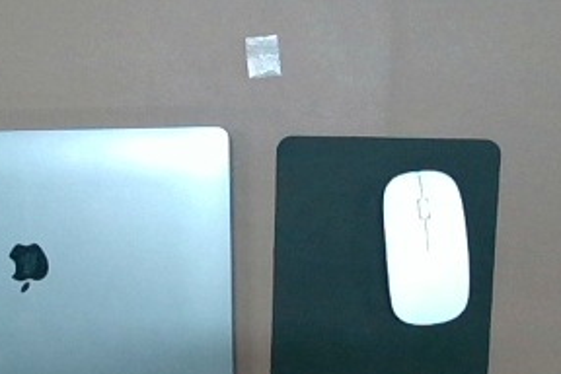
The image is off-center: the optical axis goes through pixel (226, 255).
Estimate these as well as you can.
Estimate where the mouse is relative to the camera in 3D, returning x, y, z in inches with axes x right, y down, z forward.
(5.7, -0.2, 21.2)
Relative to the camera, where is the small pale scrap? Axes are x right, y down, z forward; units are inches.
(1.1, -5.7, 21.8)
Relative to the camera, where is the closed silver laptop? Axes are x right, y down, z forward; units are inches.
(-5.6, 0.4, 22.7)
